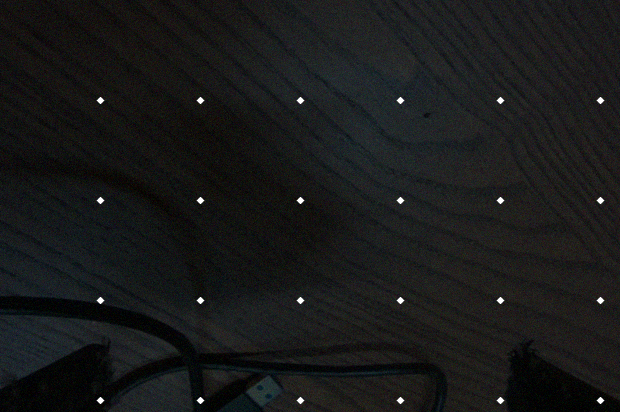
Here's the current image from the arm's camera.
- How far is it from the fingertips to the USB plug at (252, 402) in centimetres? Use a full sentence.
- The straight-line distance between the gripper tips and the USB plug at (252, 402) is 9 centimetres.
